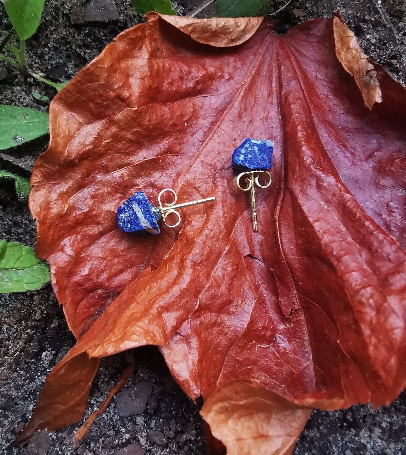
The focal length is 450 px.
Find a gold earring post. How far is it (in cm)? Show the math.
Location: (251, 188)
Opposite edges: (253, 170), (254, 231)
Size in pixels = √((254 - 253)² + (231 - 170)²) = 61 px
Real size ≈ 1.0 cm
Depth = focal length × real size / size in pixels = 450 × 1.0 / 61 = 7.4 cm
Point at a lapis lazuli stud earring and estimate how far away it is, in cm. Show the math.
Location: (149, 212)
Opposite edges: (116, 220), (215, 198)
Size in pixels = √((215 - 116)² + (220 - 198)²) = 101 px
Real size ≈ 1.6 cm
Depth = focal length × real size / size in pixels = 450 × 1.6 / 101 = 7.1 cm
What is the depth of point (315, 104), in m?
0.078
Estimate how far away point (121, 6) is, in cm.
8.5
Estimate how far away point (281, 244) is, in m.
0.075
